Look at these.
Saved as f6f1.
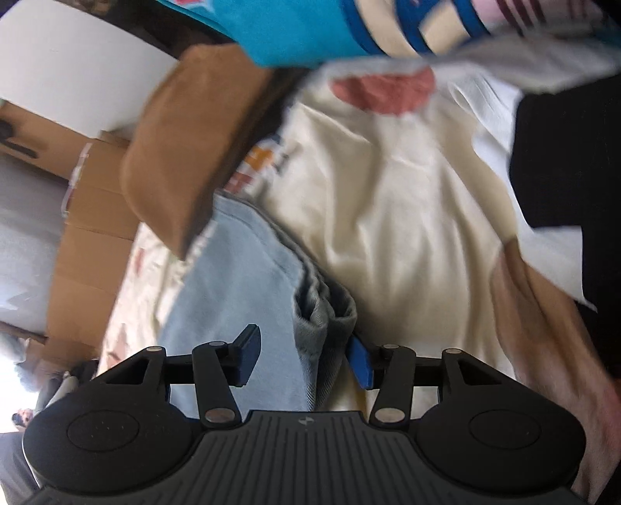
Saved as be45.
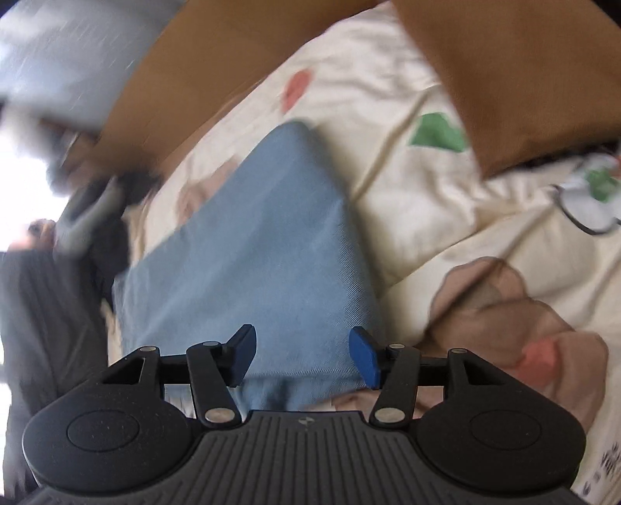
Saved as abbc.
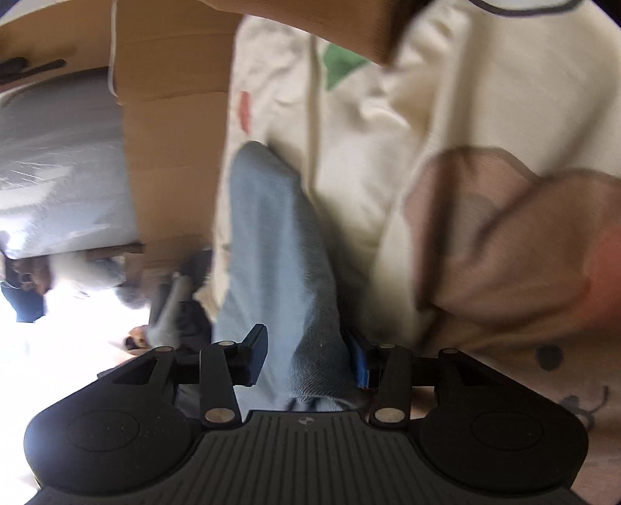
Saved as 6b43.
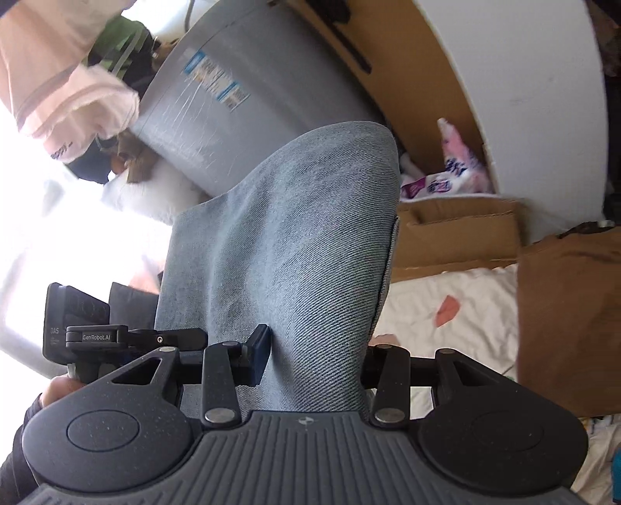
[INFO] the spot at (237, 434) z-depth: 5.2 centimetres
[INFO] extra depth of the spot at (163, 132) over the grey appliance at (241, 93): 12.9 centimetres
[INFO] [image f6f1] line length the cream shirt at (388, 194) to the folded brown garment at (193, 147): 23.7 centimetres
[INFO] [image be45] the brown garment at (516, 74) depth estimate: 12.6 centimetres
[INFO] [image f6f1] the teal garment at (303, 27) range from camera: 12.5 centimetres
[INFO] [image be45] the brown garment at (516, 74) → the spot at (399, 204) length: 14.6 centimetres
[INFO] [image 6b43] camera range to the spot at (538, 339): 36.6 centimetres
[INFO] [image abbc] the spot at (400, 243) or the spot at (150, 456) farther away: the spot at (400, 243)
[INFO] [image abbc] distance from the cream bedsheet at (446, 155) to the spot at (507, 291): 5.4 centimetres
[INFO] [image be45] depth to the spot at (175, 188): 54.9 centimetres
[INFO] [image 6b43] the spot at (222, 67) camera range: 46.3 centimetres
